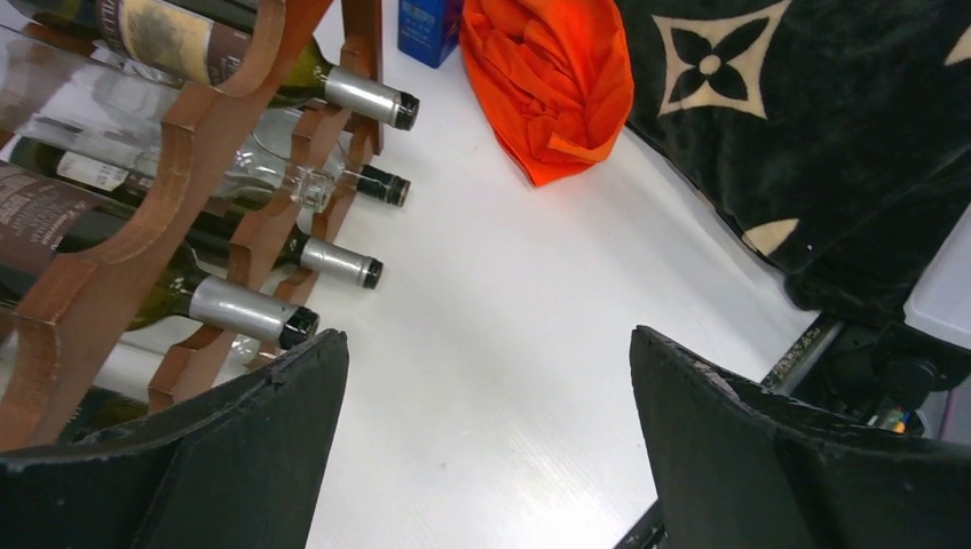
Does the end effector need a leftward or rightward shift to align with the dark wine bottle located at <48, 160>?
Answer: left
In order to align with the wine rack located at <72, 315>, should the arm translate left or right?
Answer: left
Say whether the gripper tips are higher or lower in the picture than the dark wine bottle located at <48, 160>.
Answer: lower
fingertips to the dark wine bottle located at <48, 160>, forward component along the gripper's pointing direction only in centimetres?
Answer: about 22.1 centimeters
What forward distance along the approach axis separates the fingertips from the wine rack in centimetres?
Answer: about 2.4 centimeters
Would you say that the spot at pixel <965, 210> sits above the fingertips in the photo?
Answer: yes
